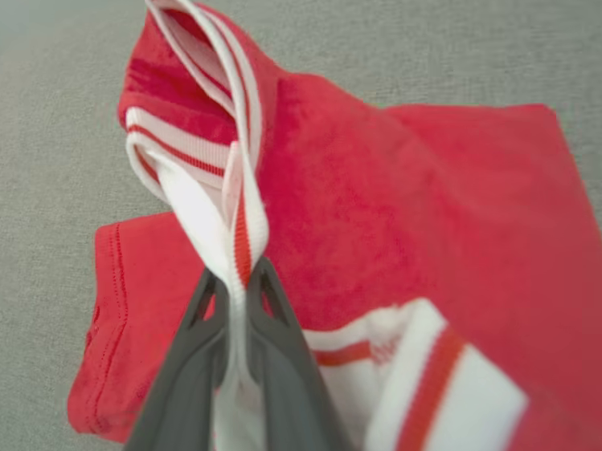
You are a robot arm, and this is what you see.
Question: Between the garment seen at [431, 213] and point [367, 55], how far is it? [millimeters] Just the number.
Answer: 122

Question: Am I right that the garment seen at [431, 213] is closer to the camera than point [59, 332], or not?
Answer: Yes.

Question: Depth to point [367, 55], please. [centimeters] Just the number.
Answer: 25.6

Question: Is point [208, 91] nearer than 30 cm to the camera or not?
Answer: Yes.

